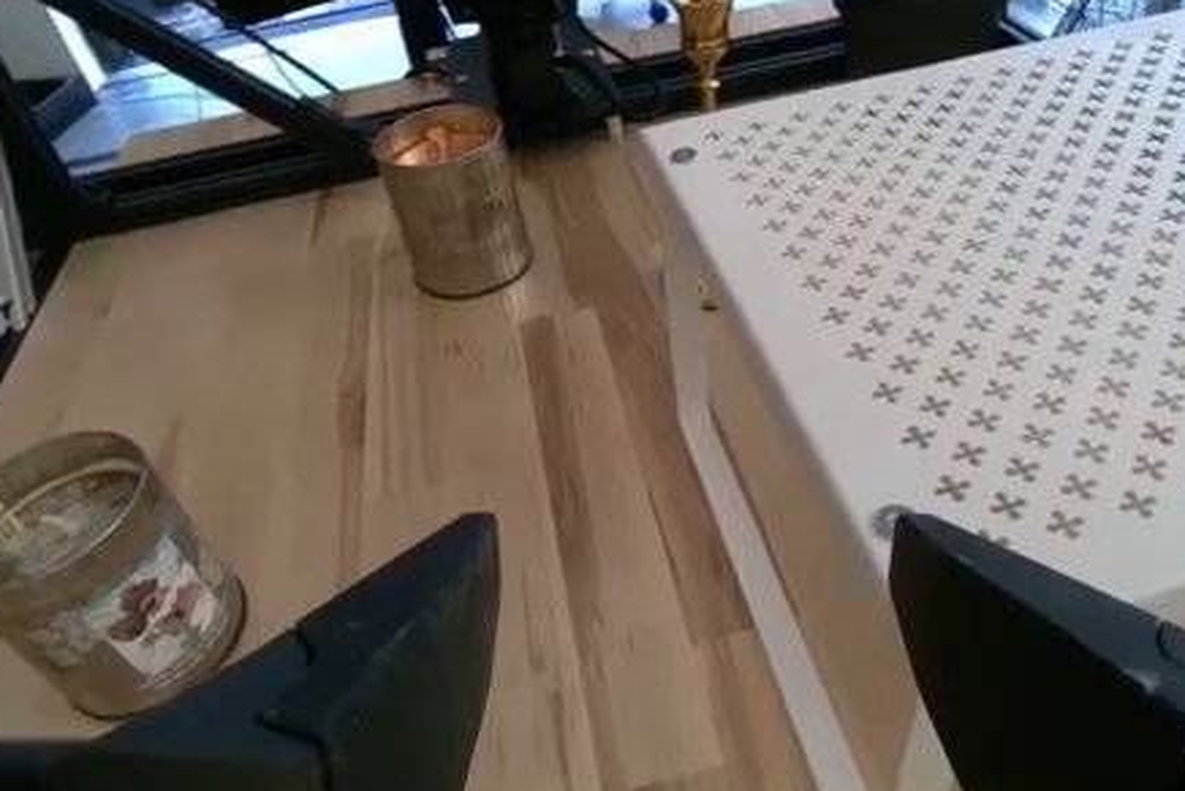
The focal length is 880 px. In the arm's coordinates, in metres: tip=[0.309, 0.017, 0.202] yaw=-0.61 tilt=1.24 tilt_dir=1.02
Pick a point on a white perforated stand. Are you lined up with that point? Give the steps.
White perforated stand: at (1085, 256)
Spot straight below the gripper: below the image
Gap right in the image ≈ 0.105 m
Gap up in the image ≈ 0.136 m
Image right, in the arm's axes = (cos(yaw), sin(yaw)) = (cos(-0.61), sin(-0.61)) = (0.820, -0.573)
Image up, in the arm's axes = (-sin(yaw), cos(yaw)) = (0.573, 0.820)
Move = gap right · image right + gap up · image up = 0.105 · (0.820, -0.573) + 0.136 · (0.573, 0.820) = (0.164, 0.051) m
Goal = tip + move = (0.309, 0.017) + (0.164, 0.051) = (0.473, 0.068) m
Length of the move = √(0.164² + 0.051²) = 0.172 m
Lined up (within 0.02 m)? 0.172 ≥ 0.02, so no
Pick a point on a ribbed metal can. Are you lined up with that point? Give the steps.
Ribbed metal can: at (63, 555)
Spot straight below the gripper: below the image
Gap right in the image ≈ -0.245 m
Gap up in the image ≈ 0.136 m
Image right, in the arm's axes = (cos(yaw), sin(yaw)) = (cos(-0.61), sin(-0.61)) = (0.820, -0.573)
Image up, in the arm's axes = (-sin(yaw), cos(yaw)) = (0.573, 0.820)
Move = gap right · image right + gap up · image up = -0.245 · (0.820, -0.573) + 0.136 · (0.573, 0.820) = (-0.123, 0.252) m
Goal = tip + move = (0.309, 0.017) + (-0.123, 0.252) = (0.186, 0.269) m
Length of the move = √((-0.123)² + 0.252²) = 0.280 m
Lined up (within 0.02 m)? 0.280 ≥ 0.02, so no
